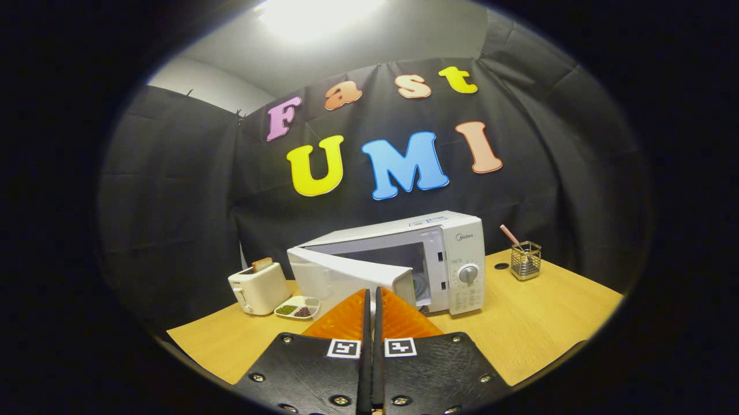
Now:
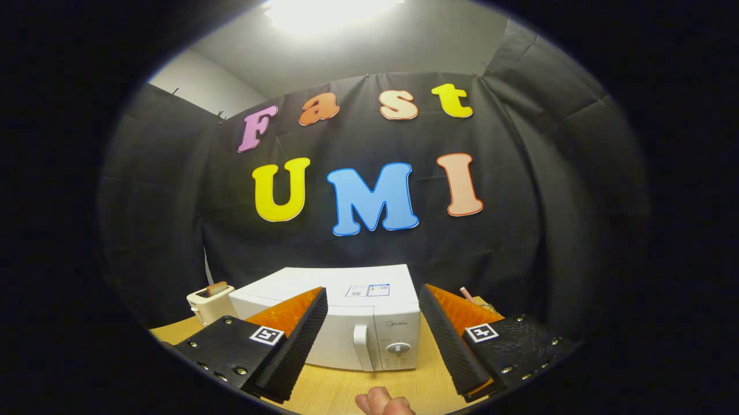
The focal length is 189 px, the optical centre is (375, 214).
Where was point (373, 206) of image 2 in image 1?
[407, 170]
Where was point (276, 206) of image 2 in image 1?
[315, 181]
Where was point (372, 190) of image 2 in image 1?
[404, 156]
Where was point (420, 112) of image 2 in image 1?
[433, 91]
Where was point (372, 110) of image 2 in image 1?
[391, 92]
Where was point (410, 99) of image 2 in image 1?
[422, 81]
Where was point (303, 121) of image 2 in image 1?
[329, 107]
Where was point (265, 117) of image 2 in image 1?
[290, 107]
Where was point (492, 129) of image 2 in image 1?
[497, 101]
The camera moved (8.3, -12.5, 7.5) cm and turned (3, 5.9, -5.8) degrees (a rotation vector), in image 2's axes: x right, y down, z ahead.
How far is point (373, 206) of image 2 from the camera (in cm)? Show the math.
In image 1: (407, 170)
Lens distortion: too large to triangulate
Depth by eye ≈ 70.6 cm
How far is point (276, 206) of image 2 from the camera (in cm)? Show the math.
In image 1: (315, 181)
Lens distortion: too large to triangulate
Depth by eye ≈ 76.2 cm
